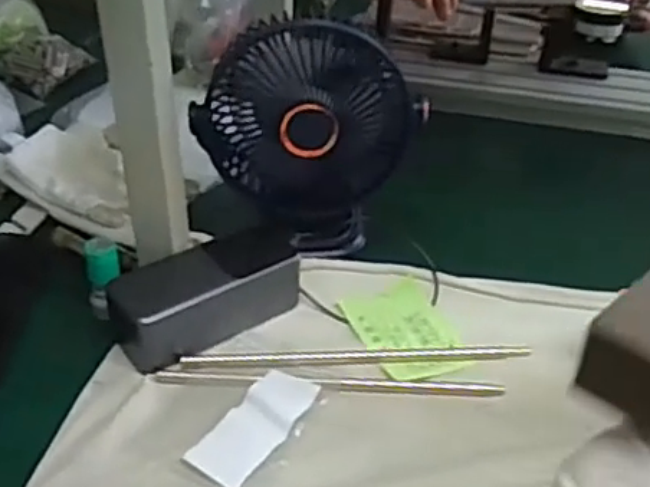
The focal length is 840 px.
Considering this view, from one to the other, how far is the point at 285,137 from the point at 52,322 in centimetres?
21.2

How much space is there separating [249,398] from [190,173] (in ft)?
0.86

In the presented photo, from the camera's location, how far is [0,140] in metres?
0.74

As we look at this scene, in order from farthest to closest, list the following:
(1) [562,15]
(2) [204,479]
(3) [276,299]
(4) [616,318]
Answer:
1. (1) [562,15]
2. (3) [276,299]
3. (2) [204,479]
4. (4) [616,318]

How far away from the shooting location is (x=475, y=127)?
0.99 m

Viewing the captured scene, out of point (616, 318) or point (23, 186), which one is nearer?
point (616, 318)

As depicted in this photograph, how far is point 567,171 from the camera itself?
976 millimetres

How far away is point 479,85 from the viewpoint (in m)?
0.90

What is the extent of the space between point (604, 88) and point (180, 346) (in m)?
0.56

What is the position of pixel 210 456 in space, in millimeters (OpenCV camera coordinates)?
(-68, 127, 495)

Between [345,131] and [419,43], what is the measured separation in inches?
13.21

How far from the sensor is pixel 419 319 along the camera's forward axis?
61.2cm

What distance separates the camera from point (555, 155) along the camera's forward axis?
975 mm

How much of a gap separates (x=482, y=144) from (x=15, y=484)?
2.229 feet

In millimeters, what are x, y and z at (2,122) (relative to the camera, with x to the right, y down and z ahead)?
(-287, -107, 752)

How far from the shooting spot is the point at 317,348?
0.59 metres

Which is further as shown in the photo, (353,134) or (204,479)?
(353,134)

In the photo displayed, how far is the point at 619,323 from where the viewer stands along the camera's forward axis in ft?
0.70

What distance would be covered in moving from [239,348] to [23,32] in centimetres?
52.5

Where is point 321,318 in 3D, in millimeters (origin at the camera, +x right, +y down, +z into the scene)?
(-3, 55, 610)

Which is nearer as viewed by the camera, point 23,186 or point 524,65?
point 23,186

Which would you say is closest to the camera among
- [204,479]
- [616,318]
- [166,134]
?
[616,318]

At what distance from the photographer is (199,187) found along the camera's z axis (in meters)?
0.73
